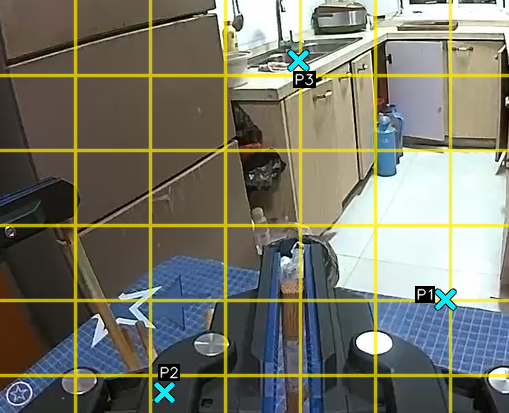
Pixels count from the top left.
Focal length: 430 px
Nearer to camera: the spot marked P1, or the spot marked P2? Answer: spot marked P2
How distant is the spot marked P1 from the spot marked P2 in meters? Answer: 1.65
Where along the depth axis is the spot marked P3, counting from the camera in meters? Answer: 1.96
